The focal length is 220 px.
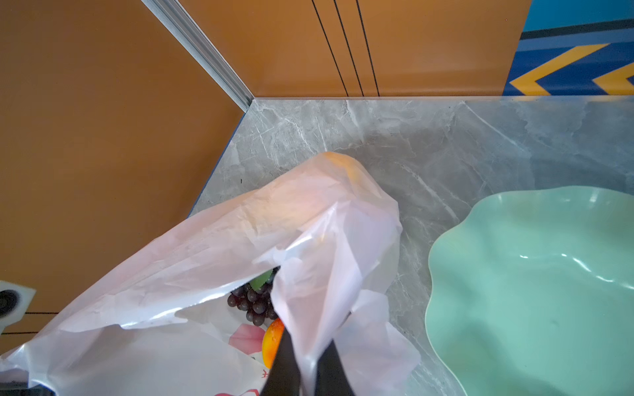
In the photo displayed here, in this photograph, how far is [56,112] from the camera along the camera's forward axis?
0.401 metres

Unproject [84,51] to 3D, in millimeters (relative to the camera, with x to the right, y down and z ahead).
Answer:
(-418, -244, 412)

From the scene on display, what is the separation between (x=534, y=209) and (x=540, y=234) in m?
0.030

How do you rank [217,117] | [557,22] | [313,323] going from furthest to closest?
[217,117], [557,22], [313,323]

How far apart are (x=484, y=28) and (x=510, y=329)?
0.345 m

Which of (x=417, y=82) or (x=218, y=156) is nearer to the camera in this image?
(x=417, y=82)

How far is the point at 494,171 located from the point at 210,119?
25.37 inches

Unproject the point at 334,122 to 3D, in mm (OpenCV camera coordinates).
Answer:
(54, -138, 471)

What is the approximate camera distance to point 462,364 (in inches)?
8.03

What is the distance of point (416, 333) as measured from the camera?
0.879ft

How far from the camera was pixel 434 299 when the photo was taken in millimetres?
222

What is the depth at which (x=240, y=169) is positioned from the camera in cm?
54.6

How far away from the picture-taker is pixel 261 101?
2.055 feet

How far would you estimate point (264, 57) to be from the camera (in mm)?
519

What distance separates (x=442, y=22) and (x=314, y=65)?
0.800 ft

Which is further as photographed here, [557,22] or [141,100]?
[141,100]

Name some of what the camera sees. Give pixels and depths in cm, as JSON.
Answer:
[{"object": "green dish", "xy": [532, 274], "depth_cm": 24.0}]

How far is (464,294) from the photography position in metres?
0.244
